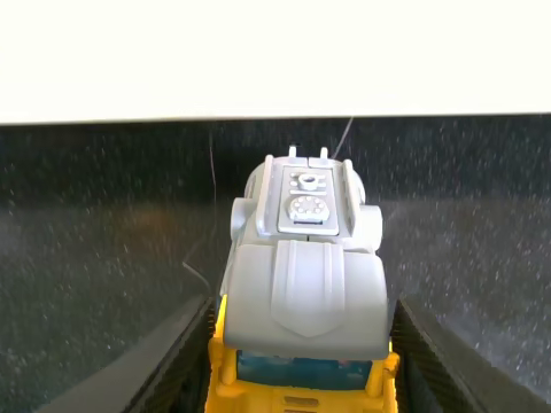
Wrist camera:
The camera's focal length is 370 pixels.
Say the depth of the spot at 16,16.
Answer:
20.3 centimeters
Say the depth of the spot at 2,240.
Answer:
26.1 centimeters
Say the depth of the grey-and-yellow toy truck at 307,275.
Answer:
8.6 centimeters
